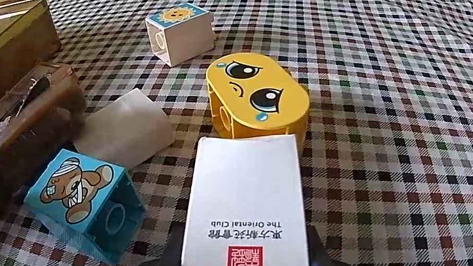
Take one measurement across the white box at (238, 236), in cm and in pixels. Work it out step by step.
Actual size ≈ 3.9 cm
Edges: (184, 237), (305, 235)
Size in pixels = √((305 - 184)² + (237 - 235)²) = 121 px
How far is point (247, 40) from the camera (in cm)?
23.6
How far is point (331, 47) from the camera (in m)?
0.229
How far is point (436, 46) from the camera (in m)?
0.235
